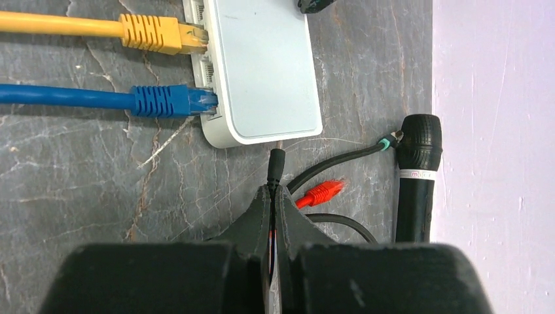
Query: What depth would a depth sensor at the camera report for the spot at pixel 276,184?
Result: 142 millimeters
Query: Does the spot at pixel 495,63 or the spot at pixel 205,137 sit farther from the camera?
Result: the spot at pixel 495,63
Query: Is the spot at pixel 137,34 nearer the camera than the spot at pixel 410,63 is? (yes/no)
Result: yes
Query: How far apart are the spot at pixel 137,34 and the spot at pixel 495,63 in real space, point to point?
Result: 453 millimeters
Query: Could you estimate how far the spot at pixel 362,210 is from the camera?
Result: 264 millimeters
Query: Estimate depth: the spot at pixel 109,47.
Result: 115 millimeters
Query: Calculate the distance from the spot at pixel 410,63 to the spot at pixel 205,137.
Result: 319 millimeters
